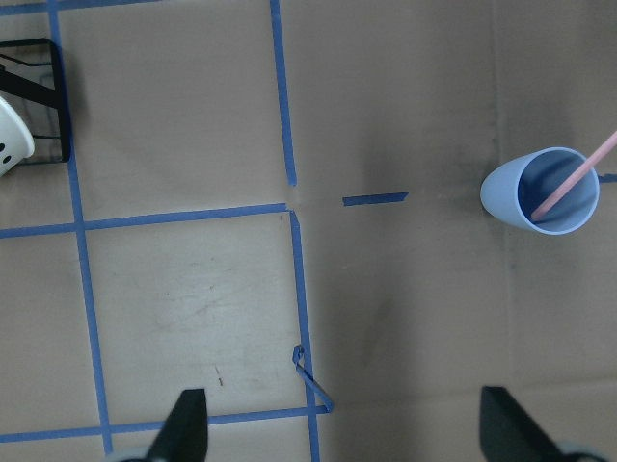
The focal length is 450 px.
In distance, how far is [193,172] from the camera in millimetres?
493

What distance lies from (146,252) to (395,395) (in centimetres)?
32.9

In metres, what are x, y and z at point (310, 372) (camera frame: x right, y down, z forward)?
(-0.002, 0.163, 0.514)

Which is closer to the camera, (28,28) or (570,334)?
(28,28)

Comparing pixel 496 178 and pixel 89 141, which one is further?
pixel 89 141

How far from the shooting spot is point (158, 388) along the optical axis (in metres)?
0.511

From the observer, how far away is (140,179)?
1.616 ft

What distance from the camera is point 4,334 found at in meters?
0.502

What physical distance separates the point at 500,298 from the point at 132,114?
0.461 m

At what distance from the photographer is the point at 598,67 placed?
49.2 centimetres

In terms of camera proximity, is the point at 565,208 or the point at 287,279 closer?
the point at 565,208

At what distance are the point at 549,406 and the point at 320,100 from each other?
1.456 ft

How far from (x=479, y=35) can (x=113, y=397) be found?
1.897 ft

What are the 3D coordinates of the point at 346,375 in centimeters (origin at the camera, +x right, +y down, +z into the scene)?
(3.9, 16.8, 51.5)

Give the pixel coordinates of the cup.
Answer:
(564,195)

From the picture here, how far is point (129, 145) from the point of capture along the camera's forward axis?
48.9 cm

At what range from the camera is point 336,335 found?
51.1 cm

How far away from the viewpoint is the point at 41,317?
0.502m
